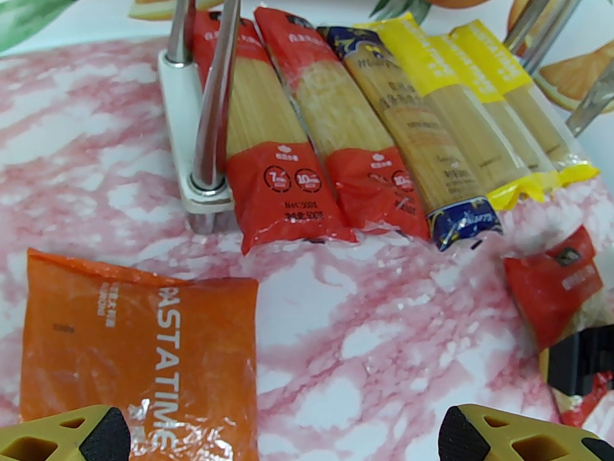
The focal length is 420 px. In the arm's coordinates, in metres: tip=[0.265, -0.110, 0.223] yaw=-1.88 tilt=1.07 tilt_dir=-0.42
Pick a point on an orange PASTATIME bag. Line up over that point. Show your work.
Orange PASTATIME bag: pixel (159, 348)
Going straight down, the gripper lands at: (208, 452)
Error right in the image ≈ -0.035 m
Error up in the image ≈ 0.067 m
Image right, in the arm's axes = (cos(yaw), sin(yaw)) = (cos(-1.88), sin(-1.88)) = (-0.304, -0.953)
Image up, in the arm's axes = (-sin(yaw), cos(yaw)) = (0.953, -0.304)
Move = error right × image right + error up × image up = -0.035 × (-0.304, -0.953) + 0.067 × (0.953, -0.304) = (0.074, 0.013) m
Goal = tip + move = (0.265, -0.110) + (0.074, 0.013) = (0.339, -0.097) m
Distance to move = √(0.074² + 0.013²) = 0.075 m
Lined up before moving (within 0.02 m)? 0.075 ≥ 0.02, so no
